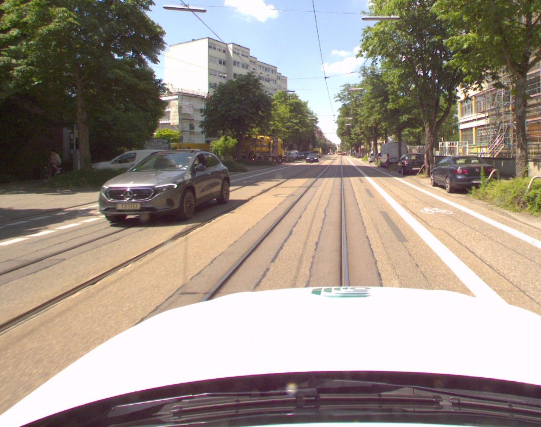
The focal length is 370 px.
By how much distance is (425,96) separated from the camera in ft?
55.9

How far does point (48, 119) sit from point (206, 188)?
57.5 ft

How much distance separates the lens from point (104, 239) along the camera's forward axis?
7.44 metres

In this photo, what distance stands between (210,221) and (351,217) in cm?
320

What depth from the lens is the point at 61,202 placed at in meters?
13.9

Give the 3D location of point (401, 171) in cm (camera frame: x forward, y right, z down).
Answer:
(2602, 981, -295)

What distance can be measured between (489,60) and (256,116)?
105 feet

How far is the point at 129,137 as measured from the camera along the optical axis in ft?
88.2

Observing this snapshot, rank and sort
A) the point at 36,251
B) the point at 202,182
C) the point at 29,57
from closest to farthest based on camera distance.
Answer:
the point at 36,251 < the point at 202,182 < the point at 29,57

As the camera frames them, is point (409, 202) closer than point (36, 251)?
No

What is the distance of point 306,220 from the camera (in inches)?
328

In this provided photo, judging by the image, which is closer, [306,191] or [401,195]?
[401,195]

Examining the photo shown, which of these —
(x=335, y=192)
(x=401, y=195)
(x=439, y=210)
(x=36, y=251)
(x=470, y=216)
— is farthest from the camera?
(x=335, y=192)

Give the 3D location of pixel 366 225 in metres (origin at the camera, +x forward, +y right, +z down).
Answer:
(7.47, 2.01, 0.25)

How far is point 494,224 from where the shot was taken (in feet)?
23.7

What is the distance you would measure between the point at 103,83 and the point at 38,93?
268 centimetres

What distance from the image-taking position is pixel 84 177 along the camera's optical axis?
743 inches

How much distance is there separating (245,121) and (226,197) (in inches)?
1234

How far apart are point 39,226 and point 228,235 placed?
4.90m

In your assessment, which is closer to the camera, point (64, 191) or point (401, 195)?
point (401, 195)

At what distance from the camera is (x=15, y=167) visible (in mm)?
22051

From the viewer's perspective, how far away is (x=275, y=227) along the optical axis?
7.82 meters

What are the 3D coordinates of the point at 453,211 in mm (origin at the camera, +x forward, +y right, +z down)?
(8786, 4660, 7)
